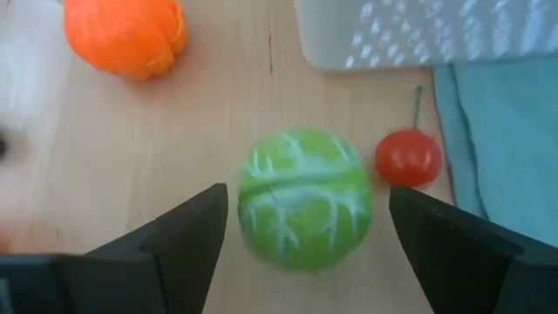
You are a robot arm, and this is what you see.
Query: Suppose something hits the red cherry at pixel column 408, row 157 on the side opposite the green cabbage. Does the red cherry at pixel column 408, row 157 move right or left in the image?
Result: Left.
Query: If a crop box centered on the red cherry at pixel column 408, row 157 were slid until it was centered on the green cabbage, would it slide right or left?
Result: Left.
